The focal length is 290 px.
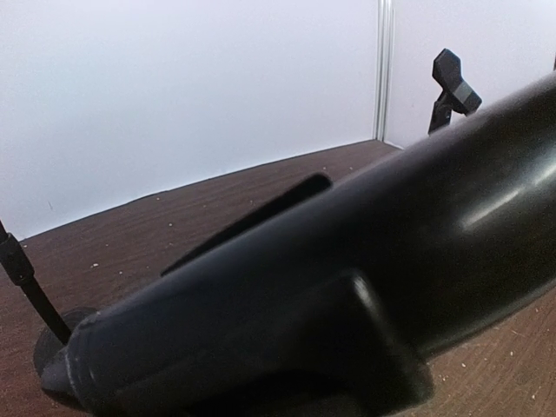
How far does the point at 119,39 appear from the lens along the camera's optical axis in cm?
40.7

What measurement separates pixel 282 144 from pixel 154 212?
347 millimetres

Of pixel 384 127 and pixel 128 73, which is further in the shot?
pixel 384 127

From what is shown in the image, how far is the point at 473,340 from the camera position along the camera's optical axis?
0.24 meters

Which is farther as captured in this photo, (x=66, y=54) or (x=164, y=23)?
(x=164, y=23)

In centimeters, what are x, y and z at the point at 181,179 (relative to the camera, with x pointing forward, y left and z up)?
(59.1, 22.1, 8.1)

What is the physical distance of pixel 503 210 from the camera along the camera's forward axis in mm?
30

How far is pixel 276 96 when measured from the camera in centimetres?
62.6

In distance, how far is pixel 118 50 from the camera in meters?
0.42

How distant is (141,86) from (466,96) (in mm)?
527

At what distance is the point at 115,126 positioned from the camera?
47.4 cm

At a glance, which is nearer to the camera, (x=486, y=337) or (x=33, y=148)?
(x=486, y=337)

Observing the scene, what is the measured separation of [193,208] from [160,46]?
1.043ft

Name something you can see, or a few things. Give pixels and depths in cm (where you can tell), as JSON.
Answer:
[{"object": "bare clip", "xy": [453, 81], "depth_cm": 24.7}, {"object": "black microphone", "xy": [347, 252]}]

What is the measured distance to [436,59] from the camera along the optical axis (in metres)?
0.23

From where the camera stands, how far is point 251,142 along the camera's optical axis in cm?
64.2

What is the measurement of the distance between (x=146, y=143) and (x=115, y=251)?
23.7 centimetres

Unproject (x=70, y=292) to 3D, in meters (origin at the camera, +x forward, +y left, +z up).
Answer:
(0.314, 0.290, -0.101)
